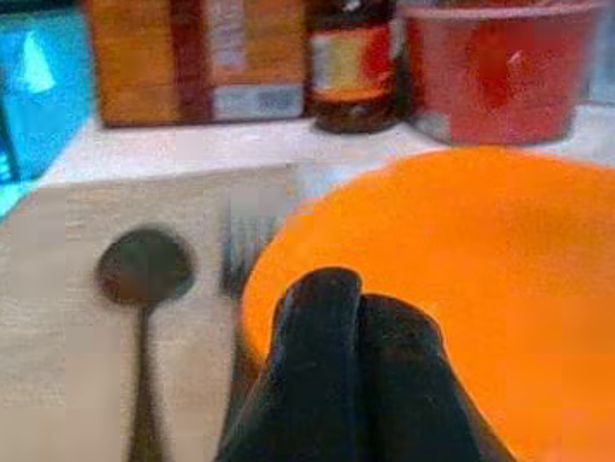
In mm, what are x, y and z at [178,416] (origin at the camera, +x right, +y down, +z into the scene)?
(-39, 57, 209)

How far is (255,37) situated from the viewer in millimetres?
519

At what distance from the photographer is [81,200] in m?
0.398

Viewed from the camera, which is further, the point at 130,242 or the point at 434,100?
the point at 434,100

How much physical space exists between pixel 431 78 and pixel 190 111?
195 mm

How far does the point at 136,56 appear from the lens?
530 mm

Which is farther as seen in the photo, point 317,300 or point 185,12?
point 185,12

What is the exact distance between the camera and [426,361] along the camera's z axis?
0.077m

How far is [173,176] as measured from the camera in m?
0.427

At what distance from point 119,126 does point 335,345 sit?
0.512m

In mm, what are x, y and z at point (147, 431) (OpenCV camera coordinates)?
(-48, 60, 203)

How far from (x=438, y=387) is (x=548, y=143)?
0.405 metres

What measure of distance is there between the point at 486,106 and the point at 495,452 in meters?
0.395

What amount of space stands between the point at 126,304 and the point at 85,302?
0.019m

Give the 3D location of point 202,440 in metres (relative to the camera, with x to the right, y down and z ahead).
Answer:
(-0.030, 0.061, 0.198)

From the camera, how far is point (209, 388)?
8.69 inches

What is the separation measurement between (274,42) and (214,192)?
0.572 ft

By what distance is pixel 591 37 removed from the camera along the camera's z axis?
1.401ft

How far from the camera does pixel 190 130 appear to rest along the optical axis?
54.2 centimetres

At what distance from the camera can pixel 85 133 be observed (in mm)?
557

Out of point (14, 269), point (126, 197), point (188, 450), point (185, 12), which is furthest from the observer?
point (185, 12)

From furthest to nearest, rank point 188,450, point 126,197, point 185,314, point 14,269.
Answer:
point 126,197, point 14,269, point 185,314, point 188,450

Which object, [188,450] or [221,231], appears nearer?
[188,450]
